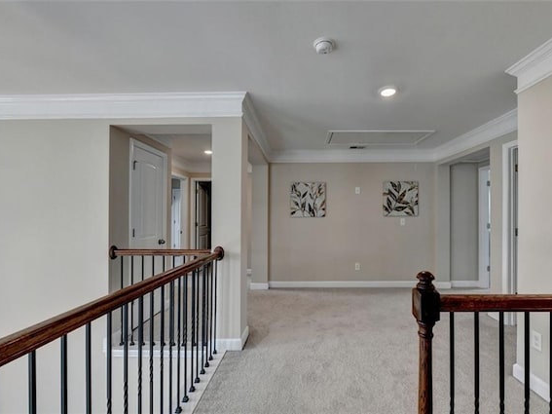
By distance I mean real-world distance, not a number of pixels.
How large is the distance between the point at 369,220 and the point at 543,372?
10.2 feet

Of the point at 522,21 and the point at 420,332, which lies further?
the point at 522,21

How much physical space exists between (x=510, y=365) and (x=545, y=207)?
1280mm

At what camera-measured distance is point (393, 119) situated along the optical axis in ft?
11.1

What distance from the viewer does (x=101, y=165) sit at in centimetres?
281

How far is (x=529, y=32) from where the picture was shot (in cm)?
180

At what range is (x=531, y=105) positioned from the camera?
2152mm

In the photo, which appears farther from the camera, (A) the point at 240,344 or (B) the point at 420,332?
(A) the point at 240,344

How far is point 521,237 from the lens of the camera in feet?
7.28

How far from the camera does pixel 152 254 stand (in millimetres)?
2757

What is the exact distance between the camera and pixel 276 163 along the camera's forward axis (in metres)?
5.09

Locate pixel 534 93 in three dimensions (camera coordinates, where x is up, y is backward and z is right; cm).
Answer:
(76, -212, 174)

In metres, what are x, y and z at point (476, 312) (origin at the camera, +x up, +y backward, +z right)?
(-0.41, -1.22, 0.78)

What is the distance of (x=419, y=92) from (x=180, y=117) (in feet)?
6.79

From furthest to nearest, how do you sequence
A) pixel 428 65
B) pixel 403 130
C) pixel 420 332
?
pixel 403 130 → pixel 428 65 → pixel 420 332

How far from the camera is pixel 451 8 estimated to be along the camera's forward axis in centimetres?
159

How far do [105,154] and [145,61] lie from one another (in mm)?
1077

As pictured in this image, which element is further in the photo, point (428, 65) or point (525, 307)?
point (428, 65)

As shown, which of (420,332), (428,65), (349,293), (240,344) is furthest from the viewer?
(349,293)

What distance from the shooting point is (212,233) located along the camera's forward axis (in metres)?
2.74

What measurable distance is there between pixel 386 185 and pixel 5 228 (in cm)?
482

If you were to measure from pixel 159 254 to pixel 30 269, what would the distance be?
119 cm

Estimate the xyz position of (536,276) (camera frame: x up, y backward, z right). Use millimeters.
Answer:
(-457, -2097, 1726)
